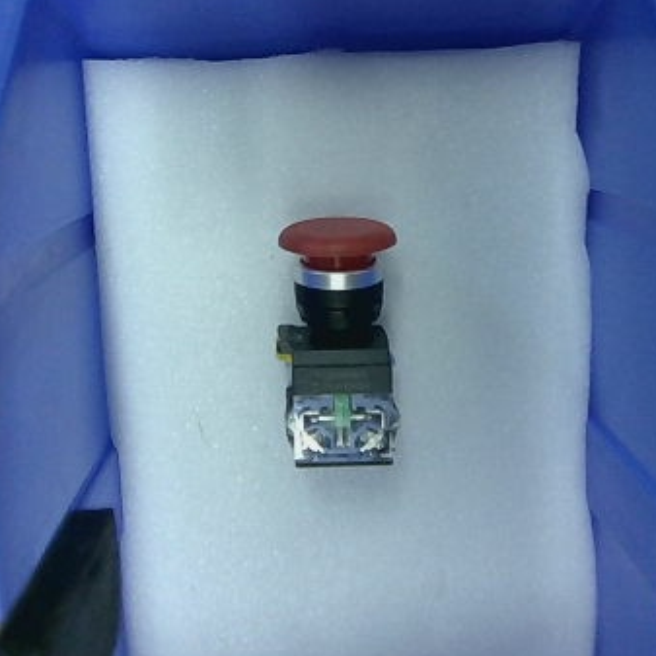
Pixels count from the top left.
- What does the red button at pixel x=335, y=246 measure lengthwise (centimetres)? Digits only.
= 3.5
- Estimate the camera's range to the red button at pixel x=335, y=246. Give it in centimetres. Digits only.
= 28.2
